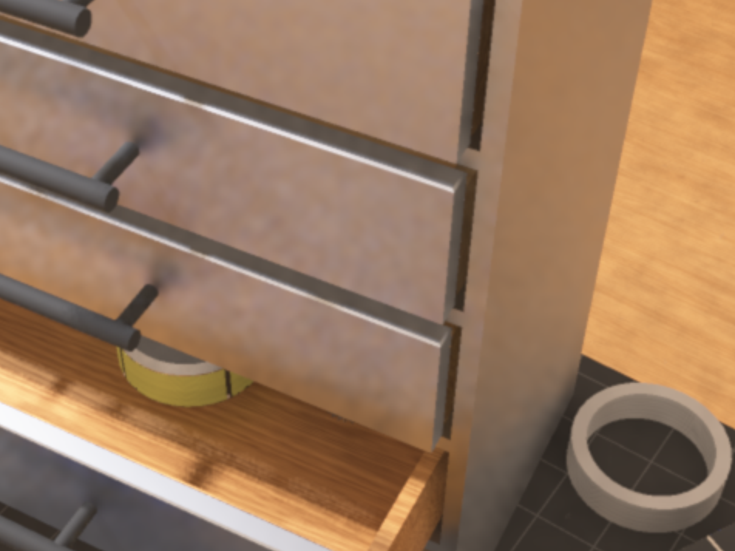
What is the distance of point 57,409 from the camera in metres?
0.729

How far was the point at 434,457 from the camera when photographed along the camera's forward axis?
2.101 ft

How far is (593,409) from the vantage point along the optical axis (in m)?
0.832

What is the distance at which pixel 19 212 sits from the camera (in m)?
0.634

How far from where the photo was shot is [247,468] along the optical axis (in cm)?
70.5

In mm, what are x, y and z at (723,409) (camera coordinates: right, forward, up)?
(501, 1939, -189)

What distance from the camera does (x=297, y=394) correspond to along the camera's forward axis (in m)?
0.628

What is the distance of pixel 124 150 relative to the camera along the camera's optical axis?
558 mm

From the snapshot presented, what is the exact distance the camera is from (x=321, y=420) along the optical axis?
0.728m

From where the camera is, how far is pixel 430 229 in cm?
51.4

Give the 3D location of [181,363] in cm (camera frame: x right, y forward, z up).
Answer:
(-9.8, 70.8, -4.6)

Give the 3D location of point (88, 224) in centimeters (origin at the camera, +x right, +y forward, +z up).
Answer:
(-12.7, 61.4, 2.3)
